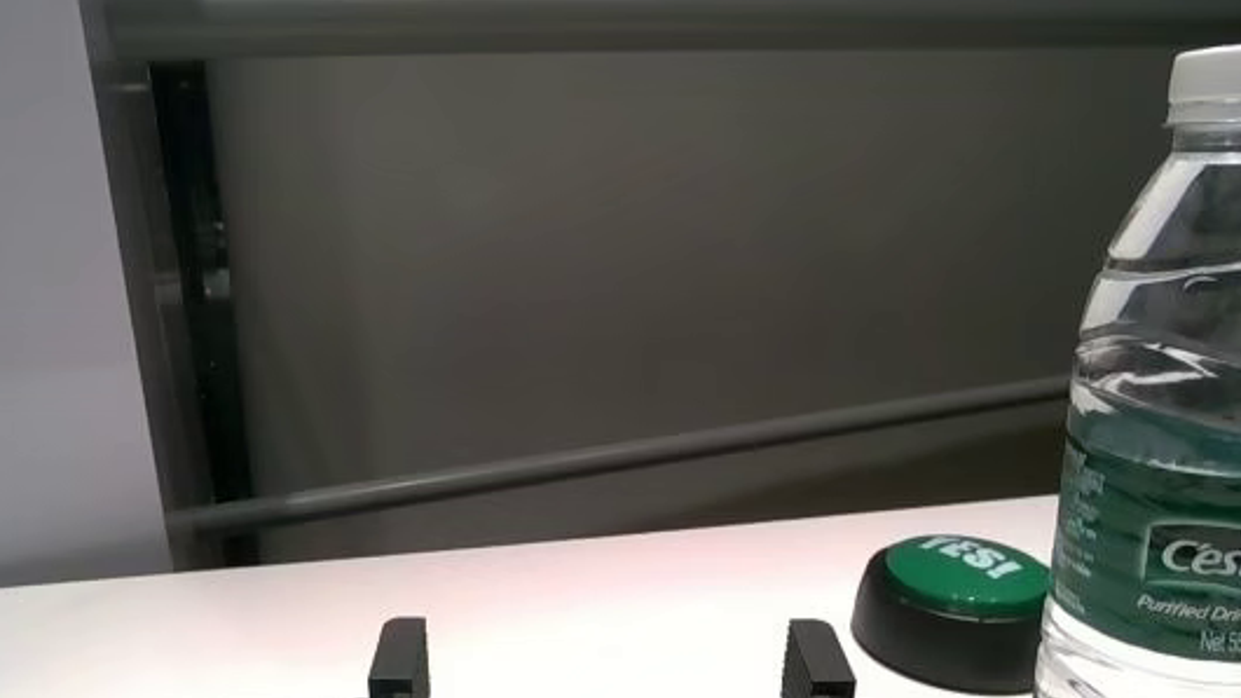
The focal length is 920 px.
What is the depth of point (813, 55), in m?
0.951
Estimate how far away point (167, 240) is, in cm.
85.1
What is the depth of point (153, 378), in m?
0.582
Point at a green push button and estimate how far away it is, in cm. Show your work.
Pixel: (958, 582)
Endpoints: (936, 684), (961, 536)
Apparent size = √((961 − 936)² + (684 − 536)²) = 150 px
Physical size ≈ 6.3 cm
Distance from the camera = focal length × physical size / apparent size = 920 × 6.3 / 150 = 38.6 cm
